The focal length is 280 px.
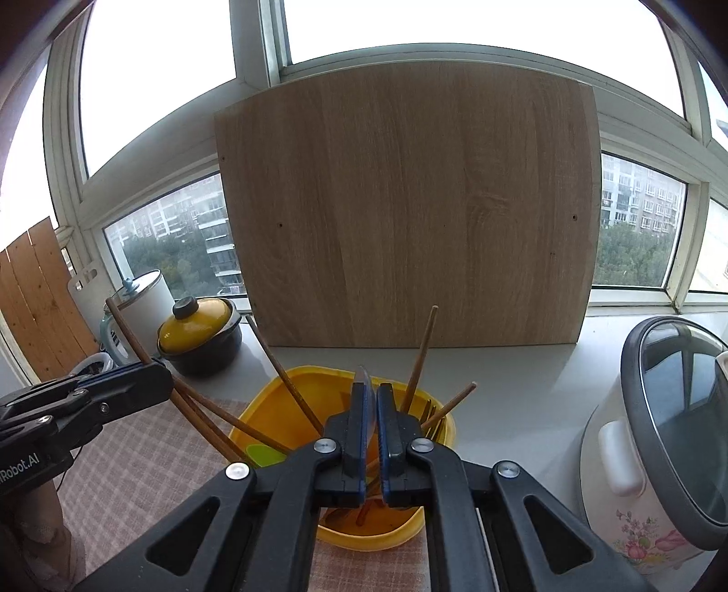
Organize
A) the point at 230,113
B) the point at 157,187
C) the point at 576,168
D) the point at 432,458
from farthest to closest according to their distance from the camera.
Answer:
the point at 157,187
the point at 230,113
the point at 576,168
the point at 432,458

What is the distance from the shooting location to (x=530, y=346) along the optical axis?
1.288 feet

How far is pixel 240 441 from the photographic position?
0.579 ft

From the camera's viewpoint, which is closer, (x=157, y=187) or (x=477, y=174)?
(x=477, y=174)

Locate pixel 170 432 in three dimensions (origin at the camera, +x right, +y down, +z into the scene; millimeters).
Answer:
(-302, 181, 326)

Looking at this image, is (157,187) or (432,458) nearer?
(432,458)

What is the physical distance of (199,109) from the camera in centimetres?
30.8

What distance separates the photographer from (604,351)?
347 mm

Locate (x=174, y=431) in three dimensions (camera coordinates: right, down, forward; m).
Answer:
(-0.295, 0.178, 0.327)

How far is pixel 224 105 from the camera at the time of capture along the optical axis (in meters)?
0.304

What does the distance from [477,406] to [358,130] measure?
37.8 centimetres

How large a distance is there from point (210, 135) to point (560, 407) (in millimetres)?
661

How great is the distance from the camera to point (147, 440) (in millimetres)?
310

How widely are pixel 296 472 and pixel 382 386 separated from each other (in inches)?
2.35

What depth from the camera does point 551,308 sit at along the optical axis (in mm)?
355

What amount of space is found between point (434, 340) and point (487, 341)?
8.4cm

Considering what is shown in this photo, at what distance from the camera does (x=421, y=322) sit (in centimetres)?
40.6
